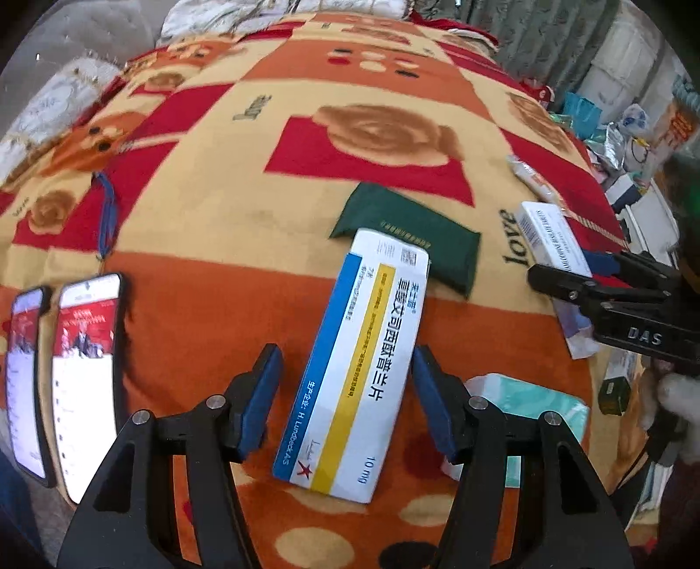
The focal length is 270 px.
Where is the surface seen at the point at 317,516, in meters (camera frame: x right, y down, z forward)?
(-0.014, 0.109, 0.093)

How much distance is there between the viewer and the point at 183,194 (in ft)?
0.54

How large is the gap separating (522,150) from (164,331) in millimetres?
386

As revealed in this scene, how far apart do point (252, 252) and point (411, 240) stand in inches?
3.63

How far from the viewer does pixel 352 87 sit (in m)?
0.25

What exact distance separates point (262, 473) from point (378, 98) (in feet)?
1.11

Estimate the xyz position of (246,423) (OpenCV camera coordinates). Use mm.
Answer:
(-30, 41, 70)

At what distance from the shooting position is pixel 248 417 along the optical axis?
73 millimetres

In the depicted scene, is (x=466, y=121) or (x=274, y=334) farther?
(x=466, y=121)

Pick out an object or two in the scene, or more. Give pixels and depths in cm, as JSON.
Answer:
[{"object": "sachet", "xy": [532, 177], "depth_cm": 19.6}, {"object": "green pouch", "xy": [451, 258], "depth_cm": 14.9}, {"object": "blue box", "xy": [363, 363], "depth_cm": 11.1}, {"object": "teal tissue pack", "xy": [538, 403], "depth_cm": 9.7}, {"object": "white box", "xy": [551, 237], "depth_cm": 15.8}, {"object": "bed", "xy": [263, 219], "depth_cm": 16.1}]

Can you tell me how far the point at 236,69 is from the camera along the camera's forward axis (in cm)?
27.1

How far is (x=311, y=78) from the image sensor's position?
0.26 metres

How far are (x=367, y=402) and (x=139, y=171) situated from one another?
0.26m

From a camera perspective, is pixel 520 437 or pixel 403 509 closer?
pixel 520 437

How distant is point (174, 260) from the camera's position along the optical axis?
0.14 meters

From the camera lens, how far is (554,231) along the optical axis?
0.16 m

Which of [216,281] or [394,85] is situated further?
[394,85]

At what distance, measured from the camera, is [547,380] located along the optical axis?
12.8 centimetres
